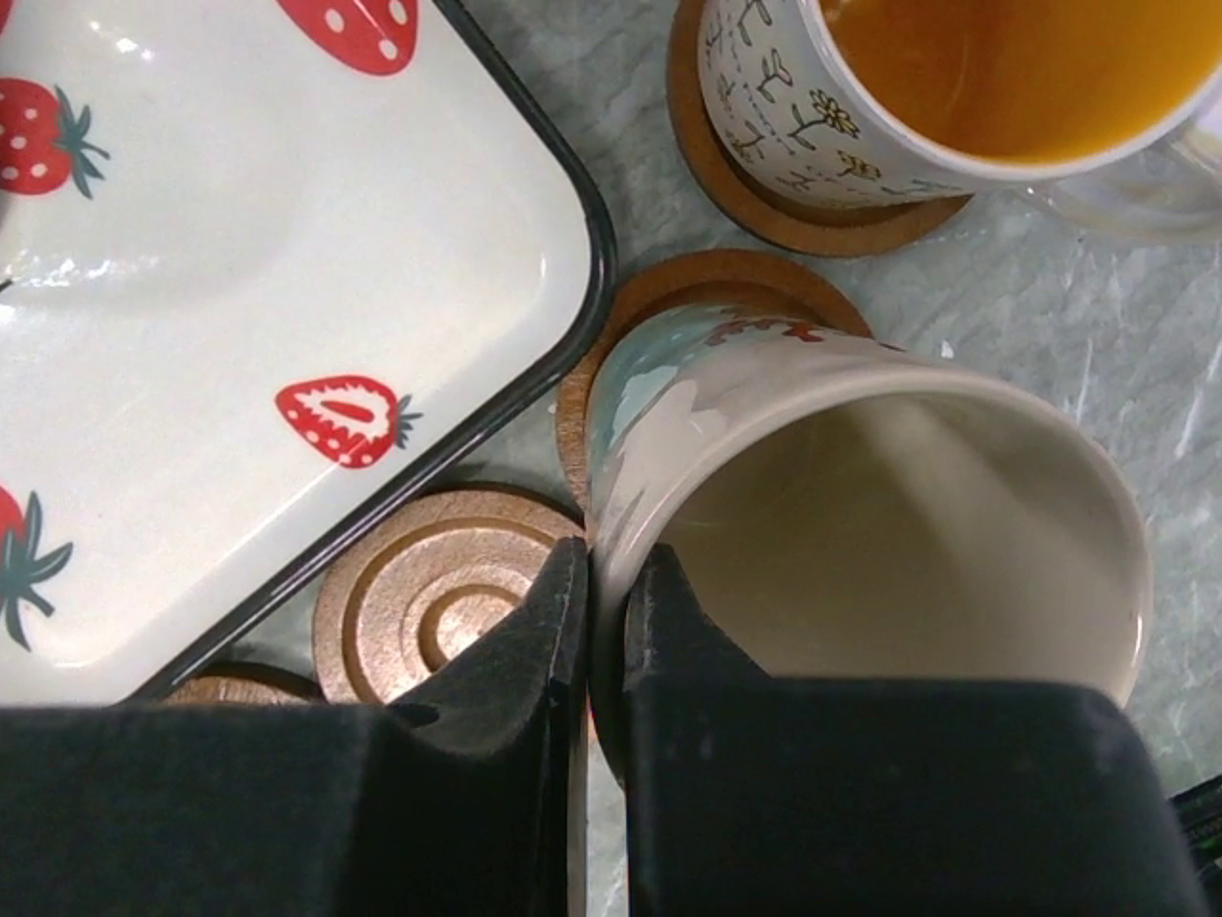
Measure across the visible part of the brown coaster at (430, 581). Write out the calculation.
Actual size ≈ 9.6 cm
Opposite edges: (317, 670), (532, 499)
Size in the image = √((532 − 317)² + (670 − 499)²) = 275 px
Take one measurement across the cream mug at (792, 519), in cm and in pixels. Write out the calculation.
Actual size ≈ 8.2 cm
Opposite edges: (593, 547), (1117, 474)
Size in the image = √((1117 − 593)² + (547 − 474)²) = 529 px
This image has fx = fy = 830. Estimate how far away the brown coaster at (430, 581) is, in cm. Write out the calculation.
Distance from the camera = focal length × actual size ÷ size in the image = 830 × 9.6 ÷ 275 = 29.0 cm
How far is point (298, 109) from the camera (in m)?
0.244
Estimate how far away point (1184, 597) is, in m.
0.313
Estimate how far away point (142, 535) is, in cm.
26.9
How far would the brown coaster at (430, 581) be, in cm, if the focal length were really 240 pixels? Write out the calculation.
Distance from the camera = focal length × actual size ÷ size in the image = 240 × 9.6 ÷ 275 = 8.4 cm
